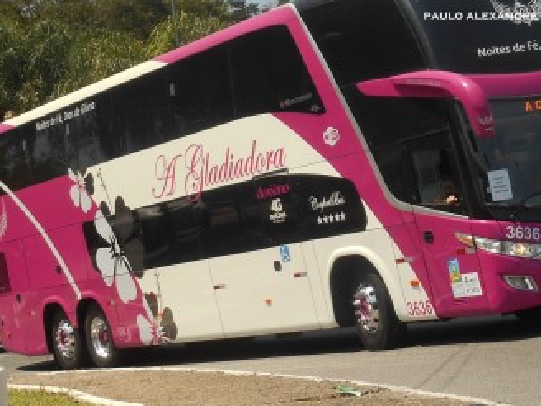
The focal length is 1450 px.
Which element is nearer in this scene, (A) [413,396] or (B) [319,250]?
(A) [413,396]

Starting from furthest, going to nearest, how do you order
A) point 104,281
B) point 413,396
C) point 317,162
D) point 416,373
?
point 104,281 → point 317,162 → point 416,373 → point 413,396

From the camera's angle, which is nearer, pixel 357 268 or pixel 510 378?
pixel 510 378

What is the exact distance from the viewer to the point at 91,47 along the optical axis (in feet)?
164

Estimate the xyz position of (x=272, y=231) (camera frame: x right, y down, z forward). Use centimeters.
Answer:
(3, 36, 1822)

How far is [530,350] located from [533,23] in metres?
3.71

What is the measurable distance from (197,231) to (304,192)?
102 inches

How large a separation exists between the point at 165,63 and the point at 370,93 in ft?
14.4

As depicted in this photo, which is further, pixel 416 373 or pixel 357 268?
pixel 357 268

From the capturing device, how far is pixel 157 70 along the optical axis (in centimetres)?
1989

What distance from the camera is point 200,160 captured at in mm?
19188

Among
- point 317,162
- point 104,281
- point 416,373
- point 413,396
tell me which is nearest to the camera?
point 413,396

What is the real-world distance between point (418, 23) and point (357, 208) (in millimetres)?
2422

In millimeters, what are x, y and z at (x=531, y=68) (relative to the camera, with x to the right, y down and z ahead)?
(2869, -1477, 15809)

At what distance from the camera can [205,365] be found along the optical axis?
1957cm

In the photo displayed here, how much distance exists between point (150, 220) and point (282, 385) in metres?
7.00

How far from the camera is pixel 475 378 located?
519 inches

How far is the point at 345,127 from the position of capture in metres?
16.7

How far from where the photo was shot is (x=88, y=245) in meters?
22.1

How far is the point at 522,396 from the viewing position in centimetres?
1159

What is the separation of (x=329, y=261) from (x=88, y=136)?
221 inches

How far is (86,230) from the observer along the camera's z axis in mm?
21976

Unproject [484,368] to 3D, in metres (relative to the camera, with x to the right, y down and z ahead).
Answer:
(2.05, 1.60, 13.92)
